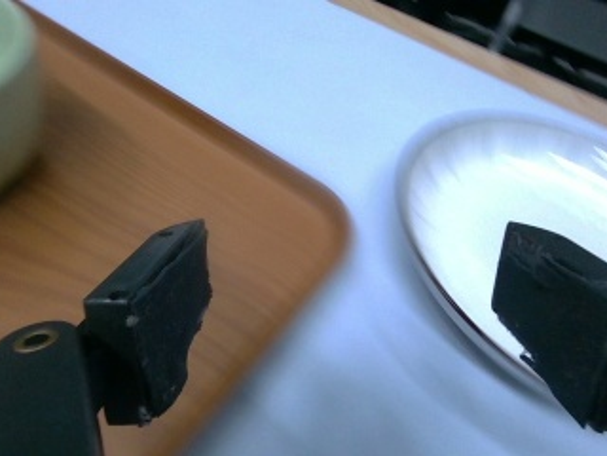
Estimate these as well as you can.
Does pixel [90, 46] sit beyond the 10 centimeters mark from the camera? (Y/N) Y
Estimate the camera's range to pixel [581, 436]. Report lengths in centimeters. Depth: 16.6 centimeters.
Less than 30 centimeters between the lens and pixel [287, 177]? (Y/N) Y
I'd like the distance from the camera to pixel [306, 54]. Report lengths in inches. 13.2 inches from the camera.
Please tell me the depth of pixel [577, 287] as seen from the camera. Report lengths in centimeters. Around 7.1 centimeters.
